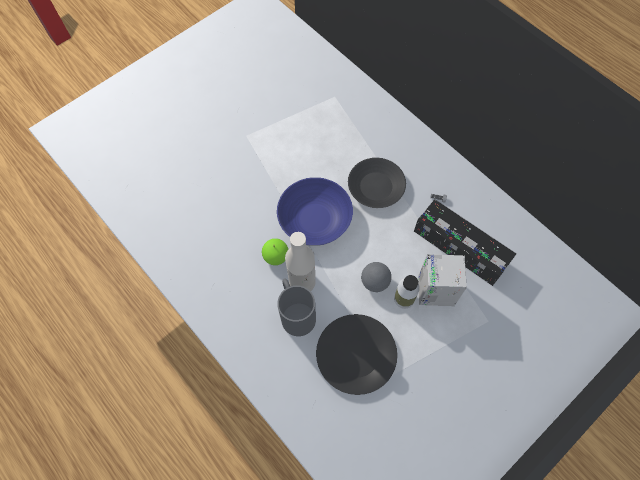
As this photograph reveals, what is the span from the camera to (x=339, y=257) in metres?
1.308

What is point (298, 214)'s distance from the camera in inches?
53.15

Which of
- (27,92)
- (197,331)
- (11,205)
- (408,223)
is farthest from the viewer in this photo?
(27,92)

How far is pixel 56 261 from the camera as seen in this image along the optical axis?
6.854 ft

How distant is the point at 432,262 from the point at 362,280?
0.163 m

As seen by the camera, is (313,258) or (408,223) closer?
(313,258)

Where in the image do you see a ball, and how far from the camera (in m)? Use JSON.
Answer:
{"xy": [376, 277], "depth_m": 1.219}

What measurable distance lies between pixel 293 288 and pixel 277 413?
25.8 centimetres

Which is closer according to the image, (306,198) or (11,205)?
(306,198)

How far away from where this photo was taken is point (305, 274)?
1.168 metres

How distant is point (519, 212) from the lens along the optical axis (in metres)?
1.352

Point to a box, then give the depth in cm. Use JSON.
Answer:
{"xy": [442, 280], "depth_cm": 114.9}

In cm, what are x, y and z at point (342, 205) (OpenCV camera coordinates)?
(5.3, -8.1, 134.2)

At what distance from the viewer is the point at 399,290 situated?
1.191m

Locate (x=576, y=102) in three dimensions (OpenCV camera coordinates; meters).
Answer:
(0.543, -0.291, 1.206)

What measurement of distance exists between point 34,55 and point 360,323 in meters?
2.091

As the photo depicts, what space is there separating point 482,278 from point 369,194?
0.328 m

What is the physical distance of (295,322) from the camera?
1135 mm

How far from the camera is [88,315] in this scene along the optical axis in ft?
6.570
